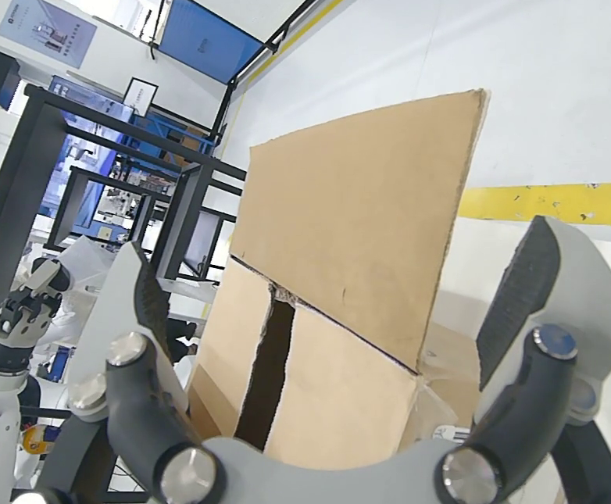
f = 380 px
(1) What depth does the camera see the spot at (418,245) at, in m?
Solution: About 0.155 m from the camera.
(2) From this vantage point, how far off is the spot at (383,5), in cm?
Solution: It's 189.5 cm away.
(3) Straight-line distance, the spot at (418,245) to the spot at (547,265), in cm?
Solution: I'd say 7.7 cm.
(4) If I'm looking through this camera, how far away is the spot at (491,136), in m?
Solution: It's roughly 1.074 m from the lens.
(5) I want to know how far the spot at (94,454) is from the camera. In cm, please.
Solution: The depth is 8.3 cm.
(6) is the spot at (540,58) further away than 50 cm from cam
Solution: Yep.
